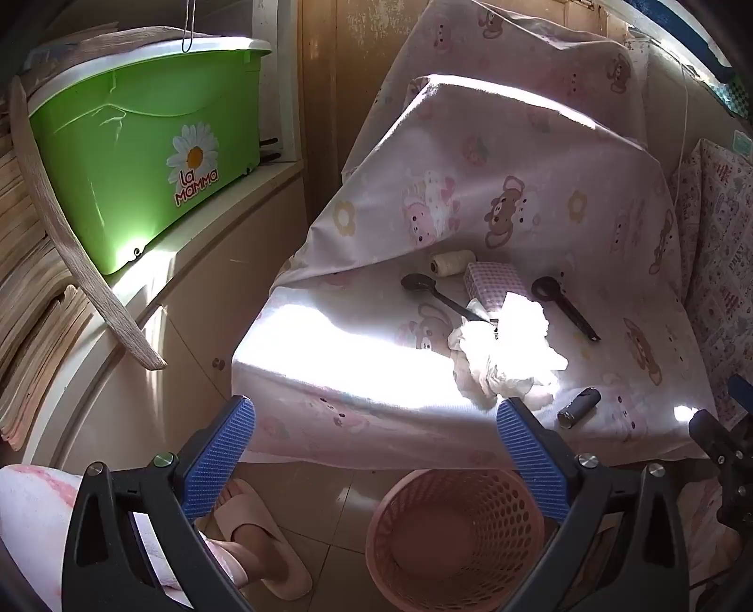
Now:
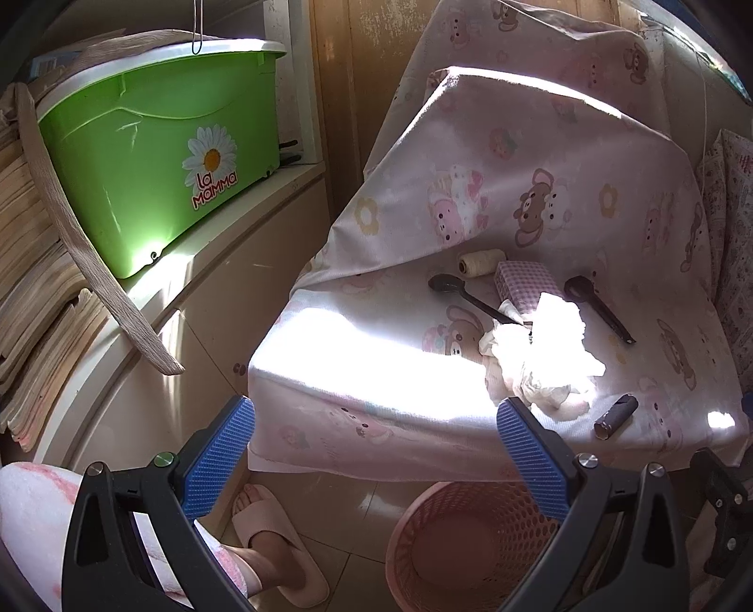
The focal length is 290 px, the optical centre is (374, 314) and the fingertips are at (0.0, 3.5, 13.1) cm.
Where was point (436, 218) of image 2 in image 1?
[410, 221]
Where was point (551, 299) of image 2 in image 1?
[516, 298]
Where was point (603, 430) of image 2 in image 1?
[566, 419]
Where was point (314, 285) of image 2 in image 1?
[293, 283]
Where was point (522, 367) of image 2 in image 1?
[488, 360]
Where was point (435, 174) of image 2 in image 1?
[410, 179]
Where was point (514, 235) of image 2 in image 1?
[484, 237]
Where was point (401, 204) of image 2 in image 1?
[377, 207]
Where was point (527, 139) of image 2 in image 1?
[500, 147]
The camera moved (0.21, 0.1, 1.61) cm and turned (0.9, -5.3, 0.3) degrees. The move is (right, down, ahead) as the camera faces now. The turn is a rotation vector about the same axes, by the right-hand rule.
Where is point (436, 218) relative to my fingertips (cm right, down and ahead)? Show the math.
Match in image 1: (410, 221)
Lens distortion: small
Corrected for the turn = (410, 221) rotated by (-0.9, 5.3, -0.3) degrees = (437, 224)
Disparity in y = 224 - 218 = 6 px, too small to triangulate
Depth: about 26.0 cm
Right of the camera: about 5.9 cm
Down from the camera: about -9.1 cm
From the fingertips = (right, down, depth) - fingertips = (5.9, -9.1, 26.0) - (0.0, 3.5, 13.1) = (5.9, -12.6, 12.9) cm
Would closing now pinch that exact spot? no
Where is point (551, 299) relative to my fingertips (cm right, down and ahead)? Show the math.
Match in image 1: (516, 298)
Lens distortion: too large to triangulate
Depth: about 18.3 cm
Right of the camera: about 12.9 cm
Down from the camera: about -1.1 cm
From the fingertips = (right, down, depth) - fingertips = (12.9, -1.1, 18.3) - (0.0, 3.5, 13.1) = (12.9, -4.6, 5.2) cm
Would closing now pinch that exact spot? no
